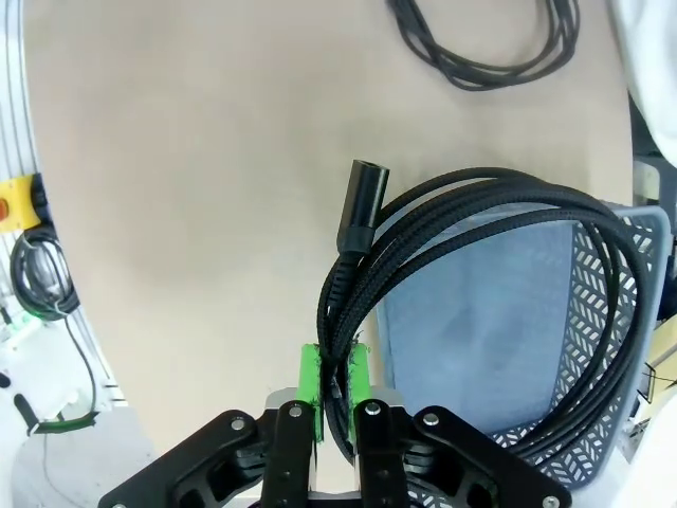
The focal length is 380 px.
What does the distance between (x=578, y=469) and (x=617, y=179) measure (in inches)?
12.34

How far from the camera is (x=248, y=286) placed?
1.104ft

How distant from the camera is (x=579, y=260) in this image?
321 millimetres

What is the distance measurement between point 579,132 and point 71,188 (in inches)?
19.12

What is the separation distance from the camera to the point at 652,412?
1.355 m

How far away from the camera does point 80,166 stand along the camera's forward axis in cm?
29.3

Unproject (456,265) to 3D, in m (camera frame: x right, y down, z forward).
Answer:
(0.106, 0.003, 0.332)

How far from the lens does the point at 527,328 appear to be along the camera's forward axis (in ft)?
1.173

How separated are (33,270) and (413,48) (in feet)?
1.916

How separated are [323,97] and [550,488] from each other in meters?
0.291

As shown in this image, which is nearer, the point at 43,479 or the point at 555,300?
the point at 555,300

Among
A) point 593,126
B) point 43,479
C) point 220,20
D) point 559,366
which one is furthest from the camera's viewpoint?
point 43,479

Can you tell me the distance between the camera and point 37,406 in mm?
413

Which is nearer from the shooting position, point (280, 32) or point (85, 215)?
point (280, 32)

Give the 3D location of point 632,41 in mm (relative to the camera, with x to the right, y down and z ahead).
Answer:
(292, -219, 249)

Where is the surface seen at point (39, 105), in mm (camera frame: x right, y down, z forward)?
(-292, -153, 269)

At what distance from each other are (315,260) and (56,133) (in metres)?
0.282

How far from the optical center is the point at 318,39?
0.269 m

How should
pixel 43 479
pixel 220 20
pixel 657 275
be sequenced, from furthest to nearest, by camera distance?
pixel 43 479, pixel 220 20, pixel 657 275

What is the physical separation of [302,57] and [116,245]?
0.236 meters

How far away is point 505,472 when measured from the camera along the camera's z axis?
0.075 meters

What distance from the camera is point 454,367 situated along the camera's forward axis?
14.56 inches

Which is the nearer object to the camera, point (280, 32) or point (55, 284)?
point (280, 32)
